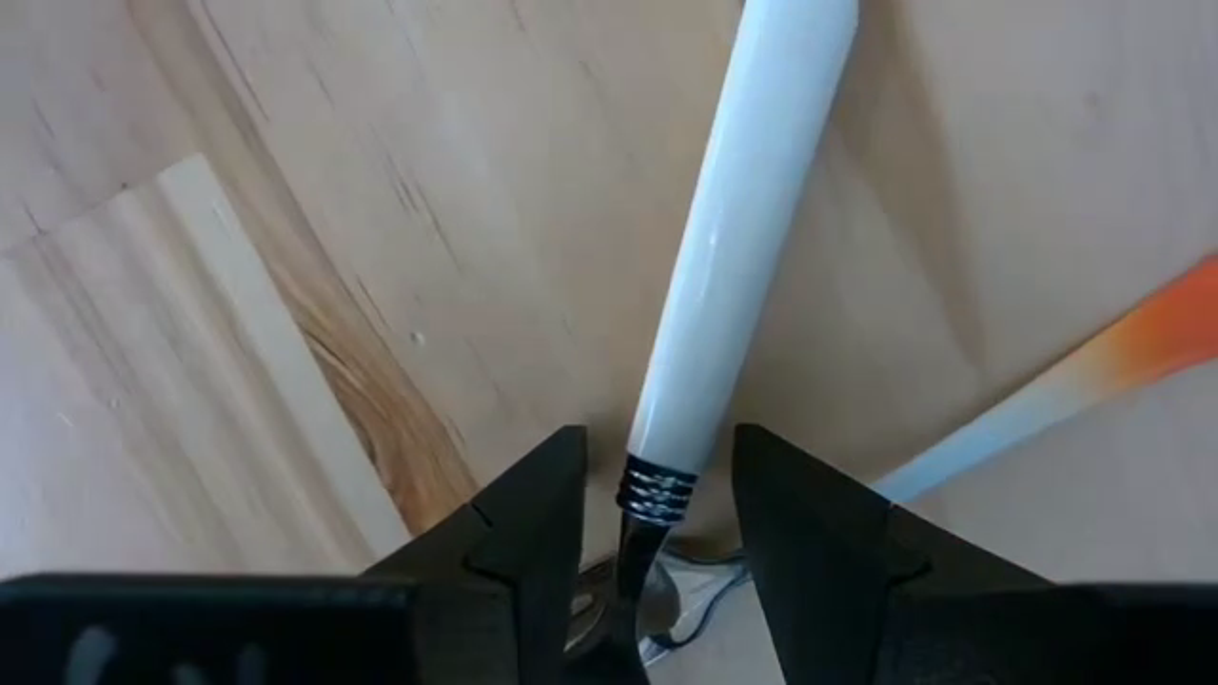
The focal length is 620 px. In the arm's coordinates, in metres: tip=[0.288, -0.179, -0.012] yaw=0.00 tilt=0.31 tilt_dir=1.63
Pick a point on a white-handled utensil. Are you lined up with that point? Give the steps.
White-handled utensil: at (733, 267)
Going straight down, the gripper lands at: (669, 455)
Gap right in the image ≈ 0.008 m
Gap up in the image ≈ 0.031 m
Image right, in the arm's axes = (cos(yaw), sin(yaw)) = (cos(0.00), sin(0.00)) = (1.000, 0.000)
Image up, in the arm's axes = (-sin(yaw), cos(yaw)) = (0.000, 1.000)
Move = gap right * image right + gap up * image up = 0.008 * (1.000, 0.000) + 0.031 * (0.000, 1.000) = (0.008, 0.031) m
Target = tip + move = (0.288, -0.179) + (0.008, 0.031) = (0.296, -0.148) m
Length of the move = sqrt(0.008^2 + 0.031^2) = 0.032 m
Lined up (within 0.02 m)? 0.032 >= 0.02, so no
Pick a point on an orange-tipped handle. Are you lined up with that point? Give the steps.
Orange-tipped handle: at (1066, 389)
Going straight down, the gripper lands at: (669, 455)
Gap right in the image ≈ 0.065 m
Gap up in the image ≈ 0.012 m
Image right, in the arm's axes = (cos(yaw), sin(yaw)) = (cos(0.00), sin(0.00)) = (1.000, 0.000)
Image up, in the arm's axes = (-sin(yaw), cos(yaw)) = (0.000, 1.000)
Move = gap right * image right + gap up * image up = 0.065 * (1.000, 0.000) + 0.012 * (0.000, 1.000) = (0.065, 0.012) m
Target = tip + move = (0.288, -0.179) + (0.065, 0.012) = (0.353, -0.167) m
Length of the move = sqrt(0.065^2 + 0.012^2) = 0.066 m
Lined up (within 0.02 m)? 0.066 >= 0.02, so no
